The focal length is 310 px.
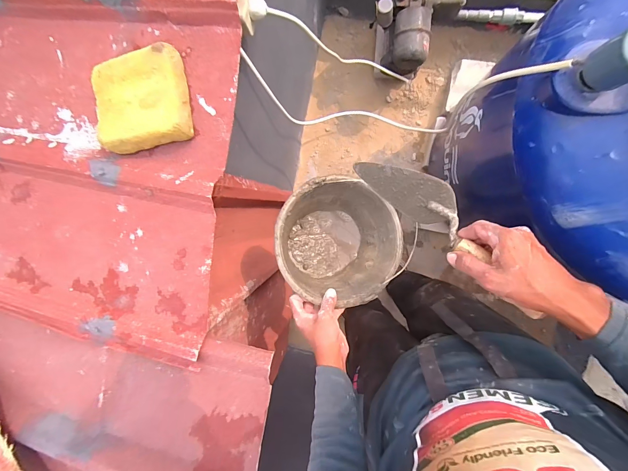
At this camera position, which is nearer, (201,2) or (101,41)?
(201,2)

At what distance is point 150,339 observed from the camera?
1.666 feet

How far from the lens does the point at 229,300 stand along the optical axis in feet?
2.130

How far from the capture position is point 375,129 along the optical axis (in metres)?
1.289

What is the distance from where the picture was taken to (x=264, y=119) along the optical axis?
823 millimetres

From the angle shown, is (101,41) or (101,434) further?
(101,434)

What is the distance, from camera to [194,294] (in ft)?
1.632

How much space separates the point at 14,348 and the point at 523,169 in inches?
39.16

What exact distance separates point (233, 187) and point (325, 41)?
3.099ft

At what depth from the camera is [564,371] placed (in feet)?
1.413

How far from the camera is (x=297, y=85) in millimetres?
1135

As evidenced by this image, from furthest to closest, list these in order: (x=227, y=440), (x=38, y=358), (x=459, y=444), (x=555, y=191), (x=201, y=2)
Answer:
(x=38, y=358), (x=227, y=440), (x=555, y=191), (x=201, y=2), (x=459, y=444)

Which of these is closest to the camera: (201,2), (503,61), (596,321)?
(596,321)

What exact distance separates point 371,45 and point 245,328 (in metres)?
1.168

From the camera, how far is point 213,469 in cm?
52.5

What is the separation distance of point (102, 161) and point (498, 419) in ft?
2.036

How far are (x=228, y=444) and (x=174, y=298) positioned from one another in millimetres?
270

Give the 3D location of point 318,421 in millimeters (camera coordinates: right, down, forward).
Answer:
(7, 269, 442)

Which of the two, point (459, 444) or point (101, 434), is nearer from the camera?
point (459, 444)

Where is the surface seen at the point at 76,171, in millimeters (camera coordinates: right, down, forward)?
(-387, -105, 498)

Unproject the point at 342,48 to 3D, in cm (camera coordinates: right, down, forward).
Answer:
(11.4, -76.2, 124.4)

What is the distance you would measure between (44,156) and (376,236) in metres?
0.631

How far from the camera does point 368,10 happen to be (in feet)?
3.983
